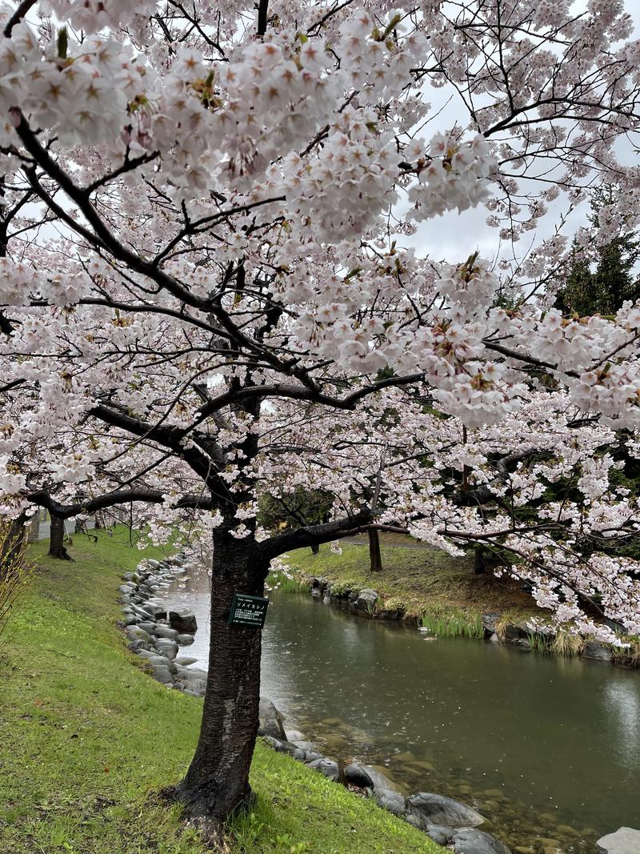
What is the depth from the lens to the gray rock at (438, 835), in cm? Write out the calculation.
Edges: (425, 832), (452, 838)
Physical size parallel to the image plane ≈ 28.4 cm
Size in the image = sqrt((452 - 425)^2 + (838 - 832)^2) = 28 px
Focal length ≈ 520 px
Distance = focal length * physical size / size in the image = 520 * 28.4 / 28 = 527.4 cm
